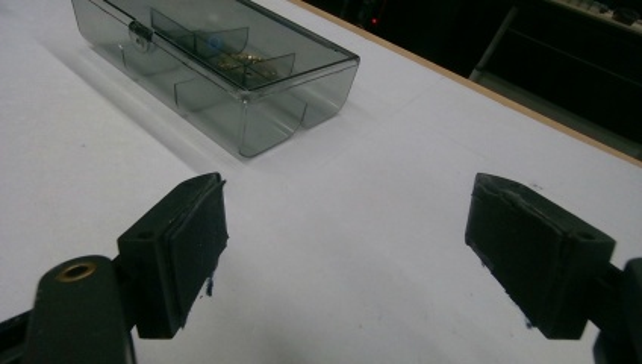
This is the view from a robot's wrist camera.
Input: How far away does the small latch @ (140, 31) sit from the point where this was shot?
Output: around 20.1 cm
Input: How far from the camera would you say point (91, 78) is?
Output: around 23.3 cm
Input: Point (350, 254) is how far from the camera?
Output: around 17.5 cm
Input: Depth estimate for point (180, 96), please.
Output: around 21.0 cm
